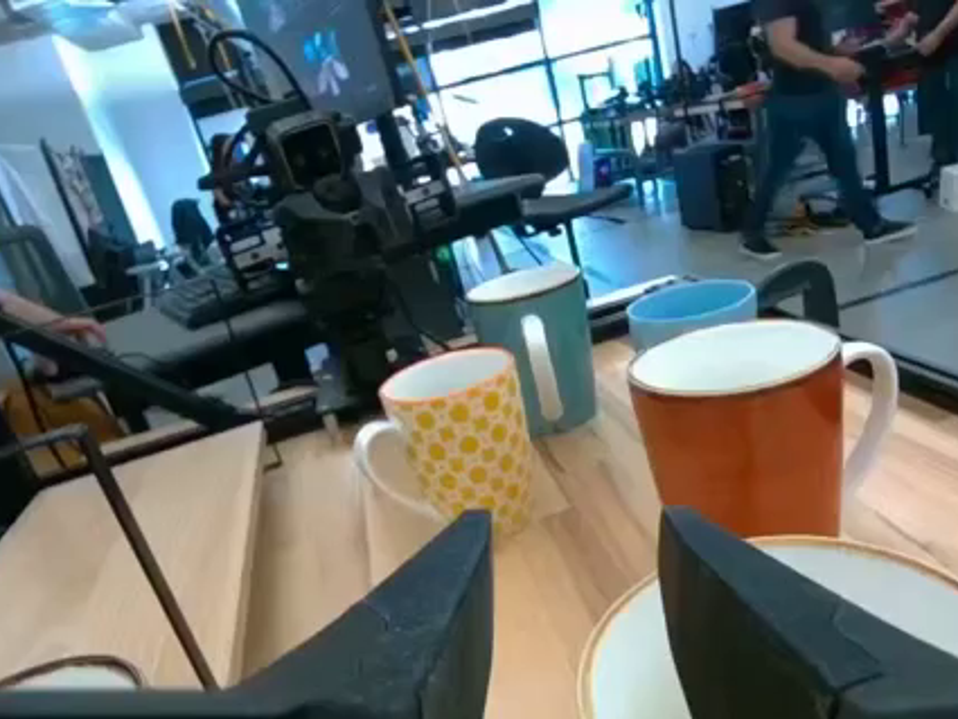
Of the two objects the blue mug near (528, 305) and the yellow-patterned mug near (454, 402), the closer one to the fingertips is the yellow-patterned mug.
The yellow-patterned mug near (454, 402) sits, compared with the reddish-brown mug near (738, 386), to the left in the photo.
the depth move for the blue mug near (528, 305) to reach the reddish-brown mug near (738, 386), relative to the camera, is closer
